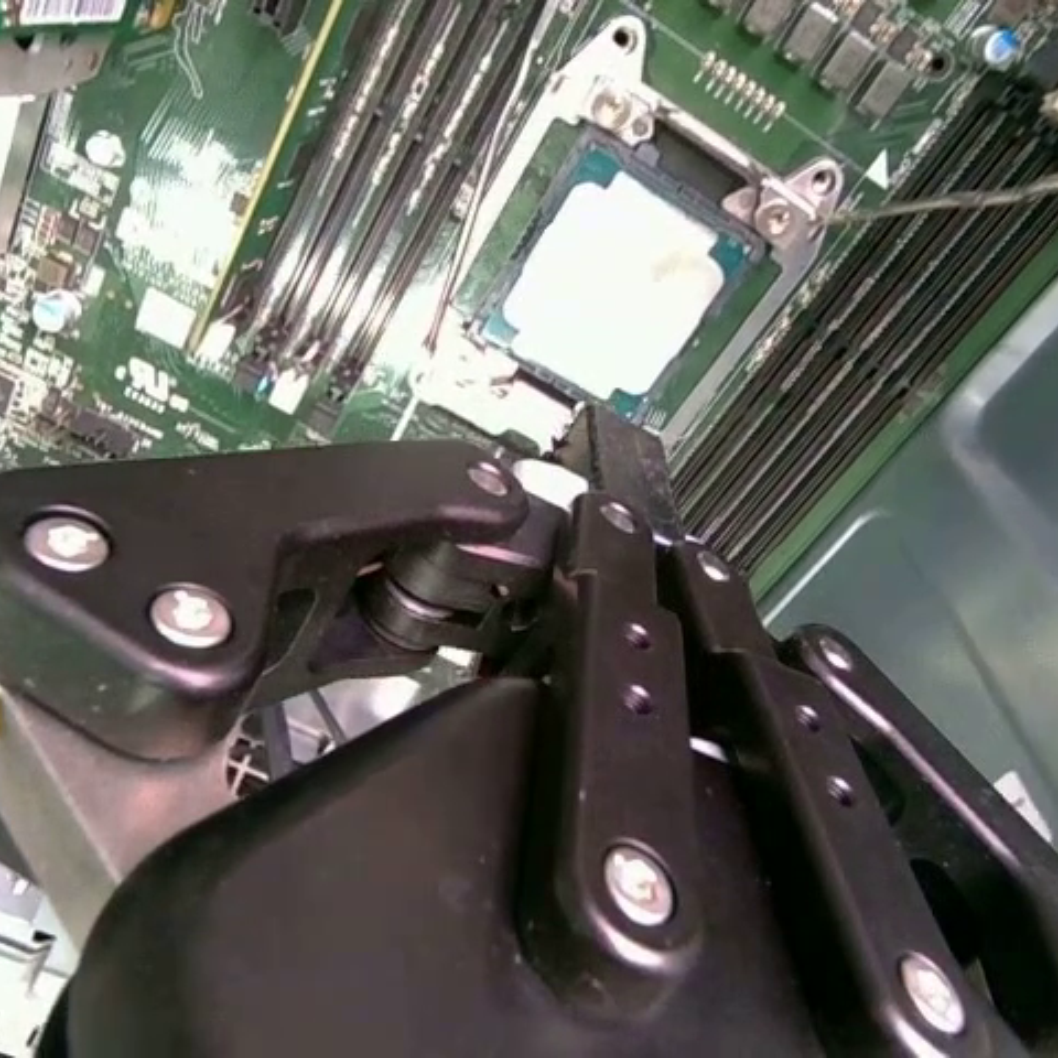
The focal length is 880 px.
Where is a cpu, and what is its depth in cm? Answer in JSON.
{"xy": [629, 285], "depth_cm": 21.2}
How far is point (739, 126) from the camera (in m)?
0.201
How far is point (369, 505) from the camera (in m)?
0.100
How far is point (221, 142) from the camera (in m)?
0.207
